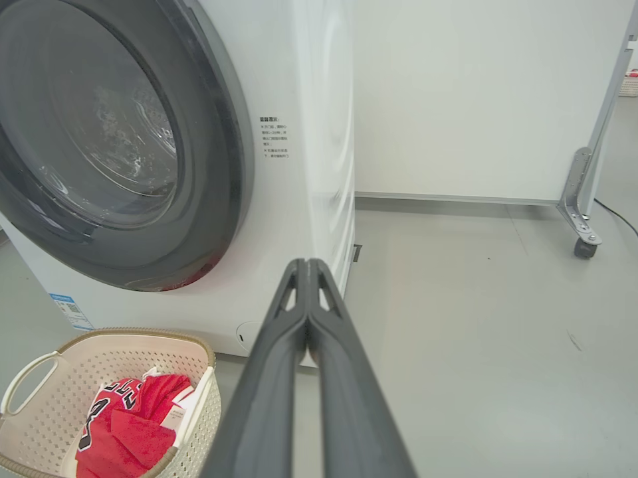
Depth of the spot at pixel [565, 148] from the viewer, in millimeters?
942 mm

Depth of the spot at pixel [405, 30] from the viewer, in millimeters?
874 mm

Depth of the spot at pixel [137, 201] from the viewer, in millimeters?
495 mm

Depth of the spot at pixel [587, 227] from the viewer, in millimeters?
931 mm

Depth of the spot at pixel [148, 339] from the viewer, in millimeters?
558 mm

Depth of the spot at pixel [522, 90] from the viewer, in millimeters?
890 mm

